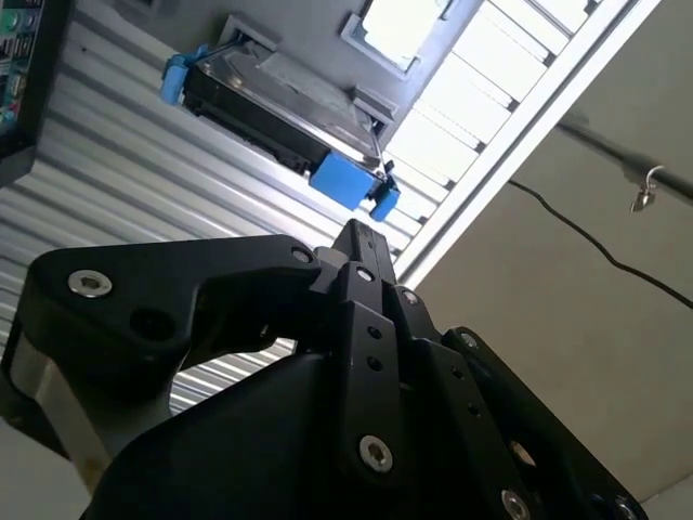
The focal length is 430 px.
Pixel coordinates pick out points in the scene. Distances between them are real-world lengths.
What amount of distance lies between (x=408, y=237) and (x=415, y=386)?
1.030ft

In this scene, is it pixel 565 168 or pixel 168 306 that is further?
pixel 565 168

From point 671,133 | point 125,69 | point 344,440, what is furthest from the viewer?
point 671,133

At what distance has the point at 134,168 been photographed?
359 millimetres

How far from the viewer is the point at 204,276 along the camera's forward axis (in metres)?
0.085

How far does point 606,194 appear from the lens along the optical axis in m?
1.211

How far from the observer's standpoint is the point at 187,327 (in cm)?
7.3

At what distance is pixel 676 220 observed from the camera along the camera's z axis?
4.106 ft

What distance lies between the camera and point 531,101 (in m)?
0.337

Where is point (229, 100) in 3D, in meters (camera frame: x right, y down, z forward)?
(-0.051, -0.069, 0.186)

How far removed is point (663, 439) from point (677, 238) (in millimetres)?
1111

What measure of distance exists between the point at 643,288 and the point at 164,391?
5.463ft

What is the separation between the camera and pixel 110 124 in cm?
33.9

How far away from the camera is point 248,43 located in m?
0.262

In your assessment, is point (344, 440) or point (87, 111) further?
point (87, 111)

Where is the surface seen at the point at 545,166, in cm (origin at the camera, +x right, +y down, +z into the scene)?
(54.6, -25.5, 116.7)

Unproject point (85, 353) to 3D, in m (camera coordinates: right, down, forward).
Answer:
(-0.040, 0.014, 0.065)

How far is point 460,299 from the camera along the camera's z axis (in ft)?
4.655

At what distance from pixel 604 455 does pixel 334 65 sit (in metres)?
2.265

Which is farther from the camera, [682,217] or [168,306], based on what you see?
[682,217]

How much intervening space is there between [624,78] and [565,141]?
0.621 ft

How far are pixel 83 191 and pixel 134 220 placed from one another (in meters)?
0.047

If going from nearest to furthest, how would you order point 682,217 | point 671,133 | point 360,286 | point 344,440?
point 344,440
point 360,286
point 671,133
point 682,217
